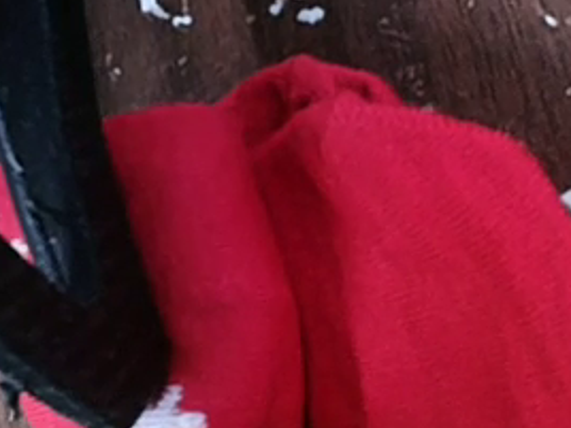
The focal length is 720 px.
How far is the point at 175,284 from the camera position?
8.6 cm

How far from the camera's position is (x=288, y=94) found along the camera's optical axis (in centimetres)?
10.1

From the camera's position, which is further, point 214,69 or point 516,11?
point 214,69

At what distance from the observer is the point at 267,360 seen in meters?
0.088

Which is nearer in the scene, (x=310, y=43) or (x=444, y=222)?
(x=444, y=222)

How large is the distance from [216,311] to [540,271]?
0.037 metres

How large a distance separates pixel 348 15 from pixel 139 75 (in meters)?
0.045

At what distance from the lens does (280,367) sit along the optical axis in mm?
89

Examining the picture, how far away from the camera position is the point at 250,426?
0.277 ft

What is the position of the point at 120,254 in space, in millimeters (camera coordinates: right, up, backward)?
(-19, -5, -81)

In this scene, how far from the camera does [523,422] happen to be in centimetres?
7.5

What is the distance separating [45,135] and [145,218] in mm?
16

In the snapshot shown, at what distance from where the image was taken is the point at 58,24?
0.079m

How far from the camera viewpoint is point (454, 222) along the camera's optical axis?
3.05 inches

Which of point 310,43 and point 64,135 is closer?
point 64,135

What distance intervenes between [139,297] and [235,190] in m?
0.018

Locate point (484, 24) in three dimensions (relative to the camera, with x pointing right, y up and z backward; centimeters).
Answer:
(2.8, 2.5, -9.4)

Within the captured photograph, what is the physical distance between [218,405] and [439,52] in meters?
0.055

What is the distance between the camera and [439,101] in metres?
0.098

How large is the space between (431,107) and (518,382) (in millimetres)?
41

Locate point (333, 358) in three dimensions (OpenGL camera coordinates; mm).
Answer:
(6, -18, -91)
